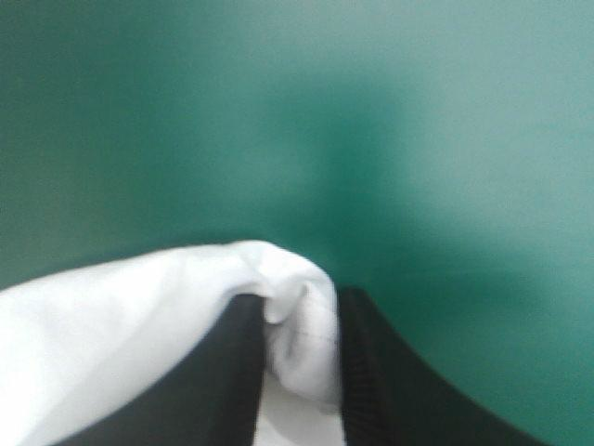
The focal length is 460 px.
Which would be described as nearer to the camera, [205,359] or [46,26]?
[205,359]

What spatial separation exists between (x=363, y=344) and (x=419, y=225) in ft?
0.103

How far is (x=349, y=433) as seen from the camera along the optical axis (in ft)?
0.339

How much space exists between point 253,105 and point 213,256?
3.6cm

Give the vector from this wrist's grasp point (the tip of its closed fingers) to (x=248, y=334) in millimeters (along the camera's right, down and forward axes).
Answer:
(-11, -5, -28)

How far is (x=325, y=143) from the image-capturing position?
10.5 cm

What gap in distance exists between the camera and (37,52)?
4.28 inches

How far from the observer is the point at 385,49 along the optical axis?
0.099m

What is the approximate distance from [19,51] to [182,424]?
0.094 metres

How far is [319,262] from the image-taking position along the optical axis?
111 mm

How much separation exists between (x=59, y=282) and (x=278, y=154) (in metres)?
0.060

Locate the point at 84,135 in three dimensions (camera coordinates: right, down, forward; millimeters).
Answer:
(-51, -16, 112)

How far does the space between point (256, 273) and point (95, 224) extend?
4.4 centimetres

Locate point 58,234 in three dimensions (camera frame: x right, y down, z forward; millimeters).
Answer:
(-61, 8, 118)

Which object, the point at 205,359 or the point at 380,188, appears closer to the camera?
the point at 205,359

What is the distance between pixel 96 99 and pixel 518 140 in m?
0.096

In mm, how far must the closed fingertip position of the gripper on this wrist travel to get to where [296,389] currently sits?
20

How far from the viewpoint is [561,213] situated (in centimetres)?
10.1

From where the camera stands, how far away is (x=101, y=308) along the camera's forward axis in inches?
4.23

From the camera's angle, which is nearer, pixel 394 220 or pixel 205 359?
pixel 205 359

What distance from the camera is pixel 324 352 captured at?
0.104 metres

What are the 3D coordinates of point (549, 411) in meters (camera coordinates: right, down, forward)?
(0.061, 0.050, 0.111)

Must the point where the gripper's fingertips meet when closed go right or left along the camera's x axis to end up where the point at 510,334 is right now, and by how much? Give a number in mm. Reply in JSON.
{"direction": "right", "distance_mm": 49}

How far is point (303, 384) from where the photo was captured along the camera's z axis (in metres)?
0.105
